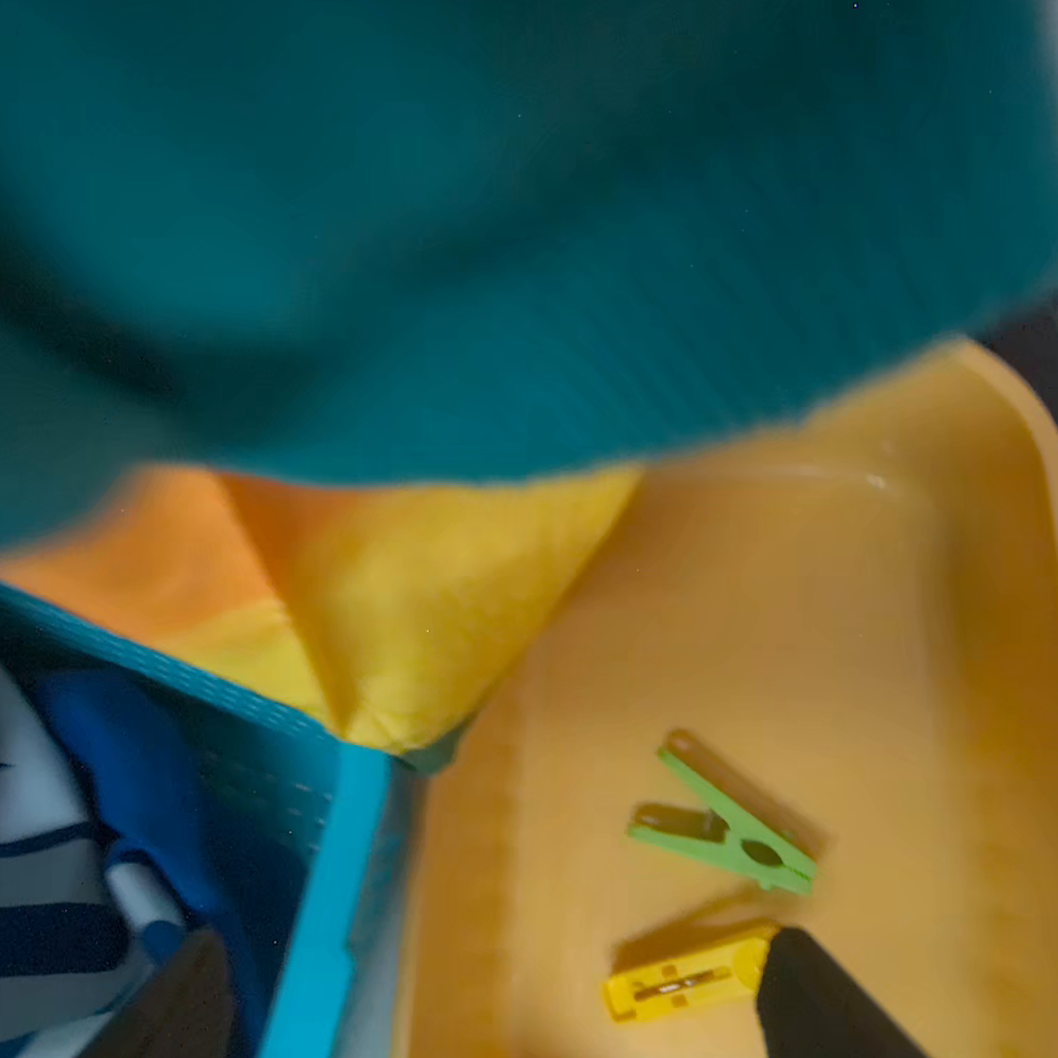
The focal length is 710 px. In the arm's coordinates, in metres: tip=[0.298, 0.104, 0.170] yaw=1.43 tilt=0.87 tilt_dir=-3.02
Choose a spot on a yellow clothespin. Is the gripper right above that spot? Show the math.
Yellow clothespin: pixel (681, 986)
Spot straight below the gripper: (635, 908)
Gap right in the image ≈ 0.013 m
Gap up in the image ≈ -0.020 m
Image right, in the arm's axes = (cos(yaw), sin(yaw)) = (cos(1.43), sin(1.43)) = (0.140, 0.990)
Image up, in the arm's axes = (-sin(yaw), cos(yaw)) = (-0.990, 0.140)
Move = gap right × image right + gap up × image up = 0.013 × (0.140, 0.990) + (-0.020) × (-0.990, 0.140) = (0.022, 0.010) m
New position = tip + move = (0.298, 0.104) + (0.022, 0.010) = (0.320, 0.114) m
Distance to move = √(0.022² + 0.010²) = 0.024 m
Lined up (within 0.02 m)? 0.024 ≥ 0.02, so no
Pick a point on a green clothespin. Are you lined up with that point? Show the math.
Green clothespin: pixel (725, 828)
Spot straight below the gripper: (635, 908)
Gap right in the image ≈ 0.031 m
Gap up in the image ≈ 0.023 m
Image right, in the arm's axes = (cos(yaw), sin(yaw)) = (cos(1.43), sin(1.43)) = (0.140, 0.990)
Image up, in the arm's axes = (-sin(yaw), cos(yaw)) = (-0.990, 0.140)
Move = gap right × image right + gap up × image up = 0.031 × (0.140, 0.990) + 0.023 × (-0.990, 0.140) = (-0.018, 0.034) m
New position = tip + move = (0.298, 0.104) + (-0.018, 0.034) = (0.280, 0.138) m
Distance to move = √((-0.018)² + 0.034²) = 0.038 m
Lined up (within 0.02 m)? 0.038 ≥ 0.02, so no
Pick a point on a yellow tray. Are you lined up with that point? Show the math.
Yellow tray: pixel (940, 613)
Spot straight below the gripper: (635, 908)
Gap right in the image ≈ 0.104 m
Gap up in the image ≈ 0.084 m
Image right, in the arm's axes = (cos(yaw), sin(yaw)) = (cos(1.43), sin(1.43)) = (0.140, 0.990)
Image up, in the arm's axes = (-sin(yaw), cos(yaw)) = (-0.990, 0.140)
Move = gap right × image right + gap up × image up = 0.104 × (0.140, 0.990) + 0.084 × (-0.990, 0.140) = (-0.069, 0.115) m
New position = tip + move = (0.298, 0.104) + (-0.069, 0.115) = (0.229, 0.219) m
Distance to move = √((-0.069)² + 0.115²) = 0.134 m
Lined up (within 0.02 m)? 0.134 ≥ 0.02, so no
